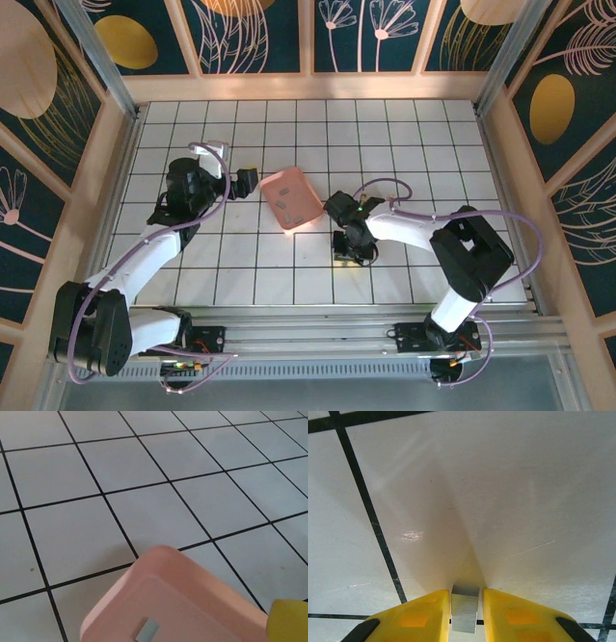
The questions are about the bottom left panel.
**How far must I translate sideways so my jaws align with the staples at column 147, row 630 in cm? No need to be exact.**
3 to the right

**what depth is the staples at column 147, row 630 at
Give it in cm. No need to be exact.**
29

